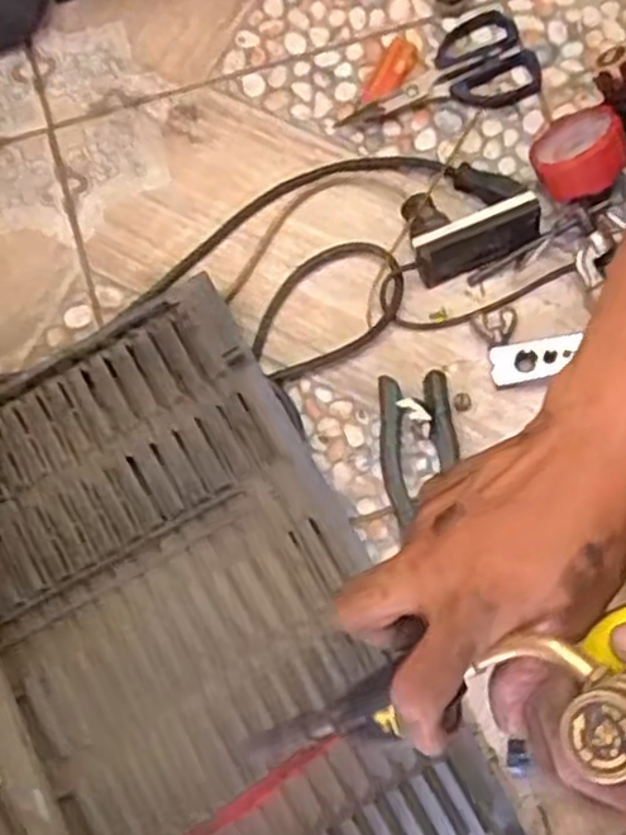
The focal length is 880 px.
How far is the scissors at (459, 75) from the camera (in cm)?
73.2
